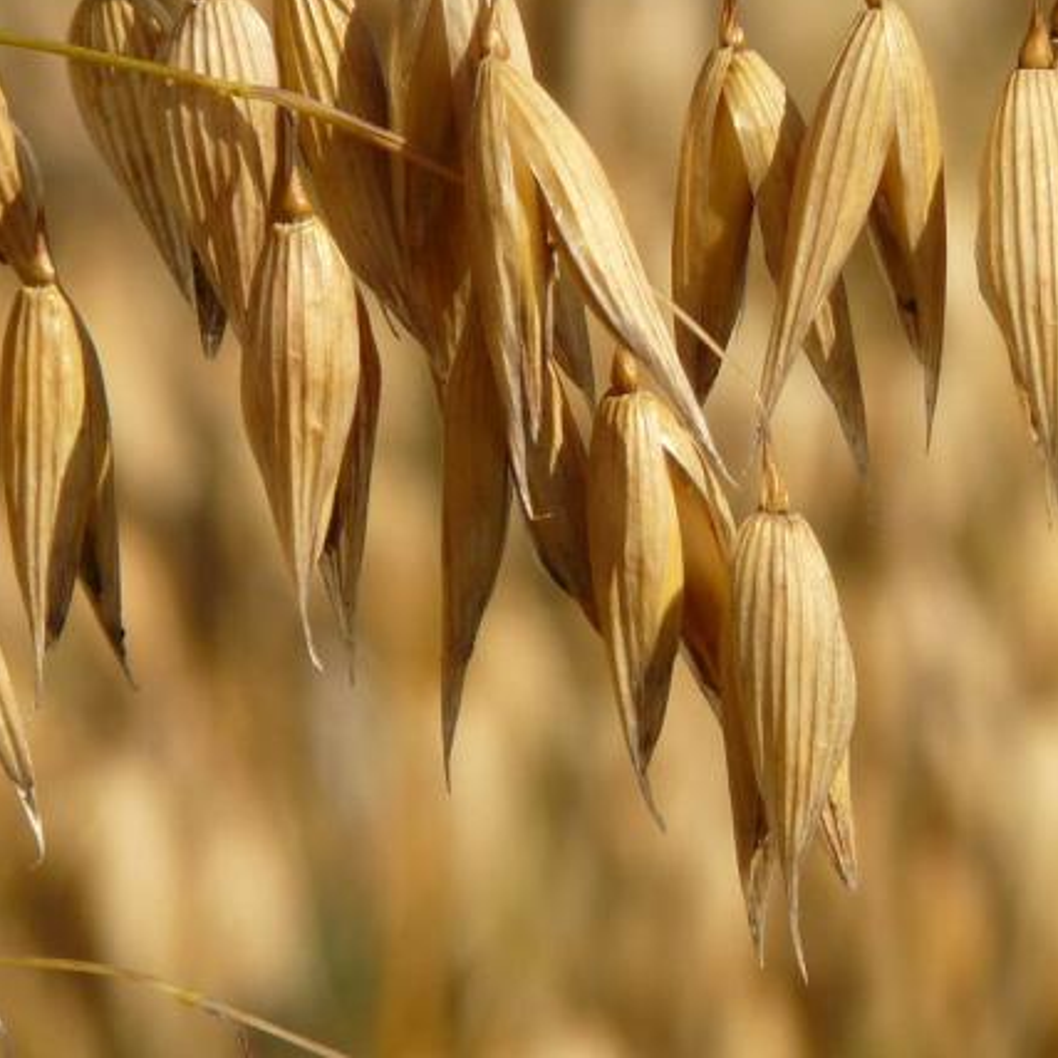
the oat grain husk at (x=791, y=677) grip opening (centimetres):
0.6
max dimension of the oat grain husk at (x=791, y=677) (centimetres):
2.3
Euclidean the thin branch stem at (x=159, y=75)–the oat grain husk at (x=791, y=677) (centimetres):
4.1
